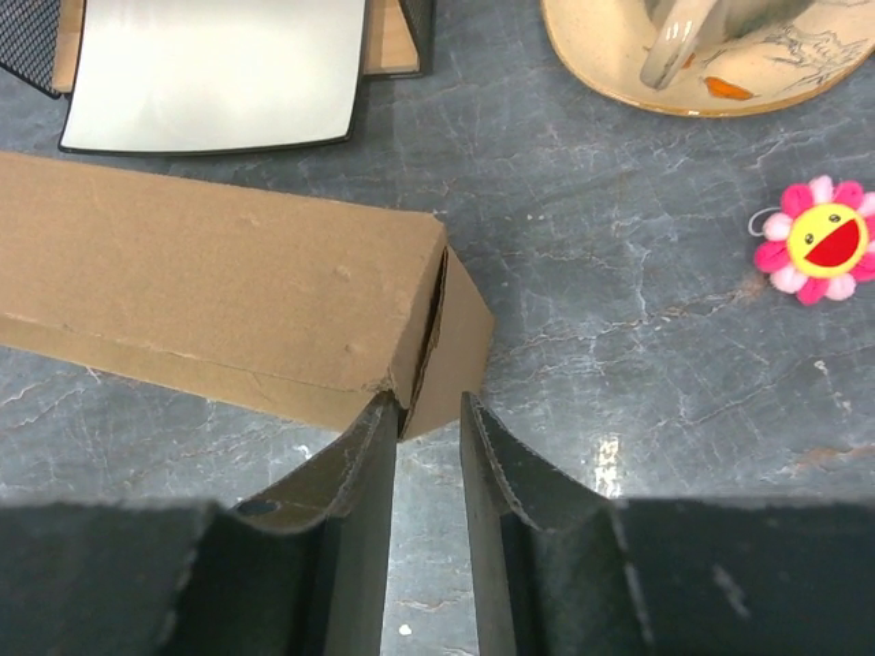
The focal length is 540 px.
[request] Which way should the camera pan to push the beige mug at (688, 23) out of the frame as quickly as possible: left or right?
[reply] left
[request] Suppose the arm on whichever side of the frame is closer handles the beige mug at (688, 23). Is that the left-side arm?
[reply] no
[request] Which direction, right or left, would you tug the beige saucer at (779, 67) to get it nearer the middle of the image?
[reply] left
